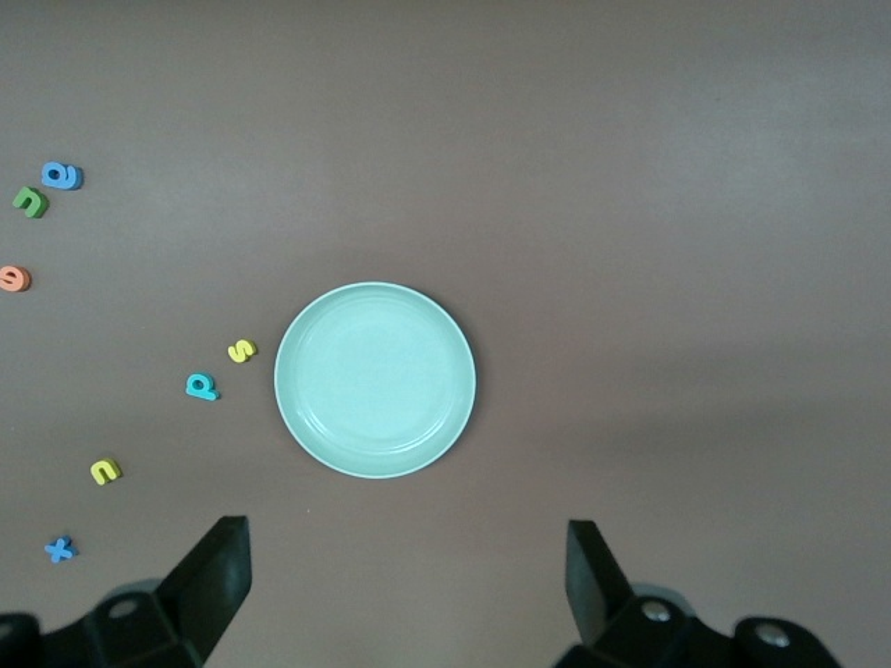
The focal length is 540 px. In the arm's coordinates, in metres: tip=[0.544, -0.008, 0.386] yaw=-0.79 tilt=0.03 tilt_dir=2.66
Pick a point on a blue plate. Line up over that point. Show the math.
Blue plate: at (376, 376)
Where the gripper would land: (444, 348)
Error right in the picture ≈ -0.071 m
Error up in the picture ≈ -0.029 m
Picture right, in the arm's axes = (cos(yaw), sin(yaw)) = (cos(-0.79), sin(-0.79)) = (0.704, -0.710)
Picture up, in the arm's axes = (-sin(yaw), cos(yaw)) = (0.710, 0.704)
Move = error right * picture right + error up * picture up = -0.071 * (0.704, -0.710) + (-0.029) * (0.710, 0.704) = (-0.071, 0.030) m
New position = tip + move = (0.544, -0.008) + (-0.071, 0.030) = (0.473, 0.022) m
Length of the move = sqrt((-0.071)^2 + 0.030^2) = 0.077 m
Lined up before the move (within 0.02 m)? 0.077 >= 0.02, so no
